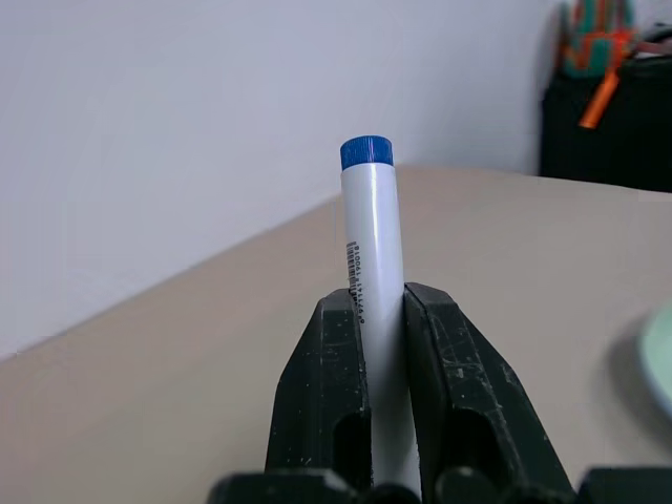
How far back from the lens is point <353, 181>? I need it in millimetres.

about 99 millimetres

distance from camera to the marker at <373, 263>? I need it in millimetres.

about 94 millimetres

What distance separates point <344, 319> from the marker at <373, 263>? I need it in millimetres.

about 21 millimetres

